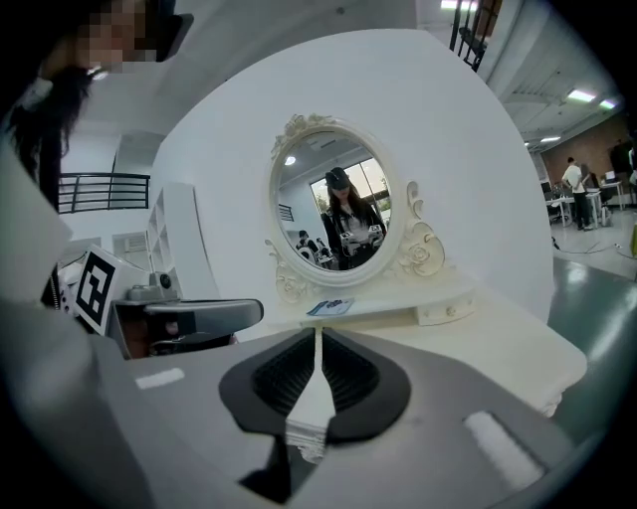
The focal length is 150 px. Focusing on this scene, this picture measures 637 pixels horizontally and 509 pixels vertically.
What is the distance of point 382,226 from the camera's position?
19.10 inches

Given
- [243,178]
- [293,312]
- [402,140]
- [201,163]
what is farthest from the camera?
[201,163]

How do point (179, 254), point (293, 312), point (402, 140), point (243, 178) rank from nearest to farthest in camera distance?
point (402, 140) → point (293, 312) → point (243, 178) → point (179, 254)

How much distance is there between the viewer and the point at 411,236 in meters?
0.434

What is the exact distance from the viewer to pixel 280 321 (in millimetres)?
529

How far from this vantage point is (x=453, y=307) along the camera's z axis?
306 mm

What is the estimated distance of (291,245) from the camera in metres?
0.629

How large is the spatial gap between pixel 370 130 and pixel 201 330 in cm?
64.5

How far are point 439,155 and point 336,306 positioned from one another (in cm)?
61.7

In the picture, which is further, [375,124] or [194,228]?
[194,228]

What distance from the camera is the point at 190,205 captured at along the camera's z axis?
927 mm

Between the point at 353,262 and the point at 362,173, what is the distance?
0.326 metres

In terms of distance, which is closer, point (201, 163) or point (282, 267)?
point (282, 267)

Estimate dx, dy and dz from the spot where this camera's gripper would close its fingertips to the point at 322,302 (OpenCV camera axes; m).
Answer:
(0.020, 0.142, 0.466)

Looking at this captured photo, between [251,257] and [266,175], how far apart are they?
0.406 metres

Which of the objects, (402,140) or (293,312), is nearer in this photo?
(402,140)

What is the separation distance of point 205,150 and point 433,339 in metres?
1.644

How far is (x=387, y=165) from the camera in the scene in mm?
421

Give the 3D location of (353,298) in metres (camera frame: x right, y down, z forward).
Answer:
(0.121, 0.162, 0.513)

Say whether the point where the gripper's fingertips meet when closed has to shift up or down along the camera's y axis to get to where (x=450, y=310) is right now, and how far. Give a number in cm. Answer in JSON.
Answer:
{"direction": "down", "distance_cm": 10.0}

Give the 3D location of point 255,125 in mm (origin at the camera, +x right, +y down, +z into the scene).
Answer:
(-336, -667, 609)

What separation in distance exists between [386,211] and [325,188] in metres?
0.242

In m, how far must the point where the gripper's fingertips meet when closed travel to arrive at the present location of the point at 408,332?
0.401

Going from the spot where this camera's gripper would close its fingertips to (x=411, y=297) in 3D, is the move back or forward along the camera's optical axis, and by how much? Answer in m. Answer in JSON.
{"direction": "forward", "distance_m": 0.274}

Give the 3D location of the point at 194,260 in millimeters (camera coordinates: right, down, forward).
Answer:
(-883, 56, 880)

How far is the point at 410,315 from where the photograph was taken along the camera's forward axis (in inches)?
16.63

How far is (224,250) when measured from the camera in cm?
84.7
